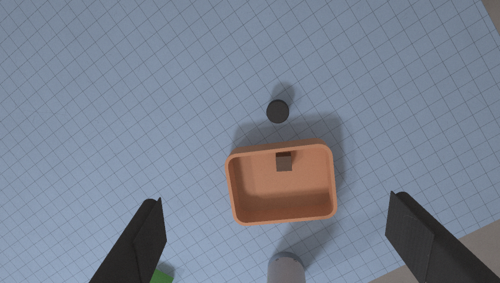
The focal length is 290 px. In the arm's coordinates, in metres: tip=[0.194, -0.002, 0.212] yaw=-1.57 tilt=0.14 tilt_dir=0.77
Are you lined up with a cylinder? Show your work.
Cylinder: pixel (278, 111)
Where the gripper would land: (278, 121)
Gap right in the picture ≈ 0.000 m
Gap up in the picture ≈ 0.014 m
Picture right, in the arm's axes = (cos(yaw), sin(yaw)) = (cos(-1.57), sin(-1.57)) = (0.001, -1.000)
Picture up, in the arm's axes = (-sin(yaw), cos(yaw)) = (1.000, 0.001)
Move = gap right · picture right + gap up · picture up = 0.000 · (0.001, -1.000) + 0.014 · (1.000, 0.001) = (0.014, 0.000) m
New position = tip + move = (0.194, -0.002) + (0.014, 0.000) = (0.208, -0.002) m
Length of the move = √(0.014² + 0.000²) = 0.014 m
Lined up (within 0.02 m)? 0.014 < 0.02, so yes
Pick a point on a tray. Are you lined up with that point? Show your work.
Tray: pixel (281, 190)
Where the gripper would land: (278, 121)
Gap right in the picture ≈ 0.004 m
Gap up in the picture ≈ -0.110 m
Picture right, in the arm's axes = (cos(yaw), sin(yaw)) = (cos(-1.57), sin(-1.57)) = (0.001, -1.000)
Picture up, in the arm's axes = (-sin(yaw), cos(yaw)) = (1.000, 0.001)
Move = gap right · picture right + gap up · picture up = 0.004 · (0.001, -1.000) + (-0.110) · (1.000, 0.001) = (-0.110, -0.004) m
New position = tip + move = (0.194, -0.002) + (-0.110, -0.004) = (0.084, -0.006) m
Length of the move = √((-0.110)² + (-0.004)²) = 0.110 m
Lined up (within 0.02 m)? 0.110 ≥ 0.02, so no
